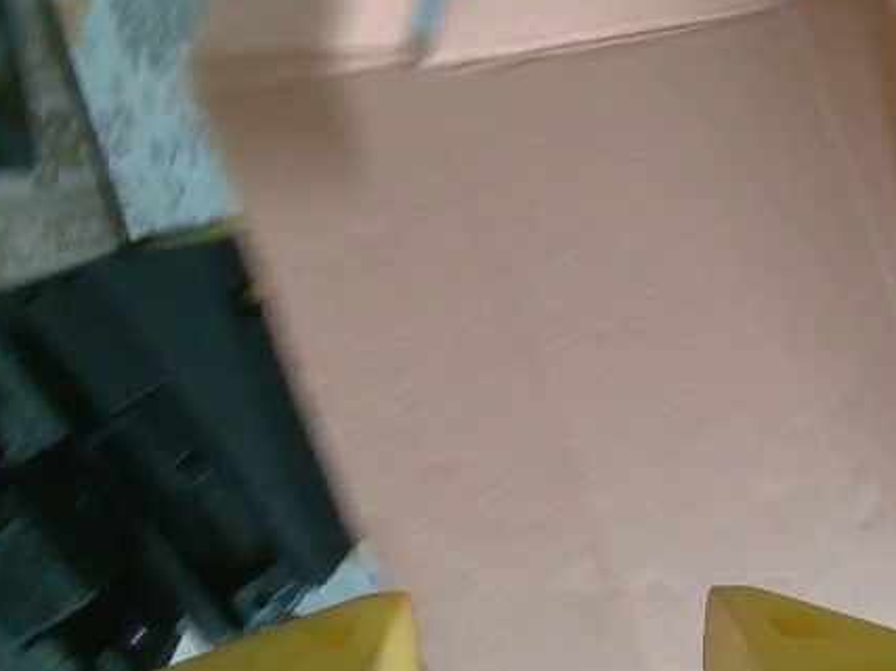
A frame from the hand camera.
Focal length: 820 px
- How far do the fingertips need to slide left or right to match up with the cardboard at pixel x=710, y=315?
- right by 0.029 m
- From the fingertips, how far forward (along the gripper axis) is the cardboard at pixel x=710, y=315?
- 0.071 m
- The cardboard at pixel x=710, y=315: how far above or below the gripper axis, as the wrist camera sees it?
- up by 0.006 m
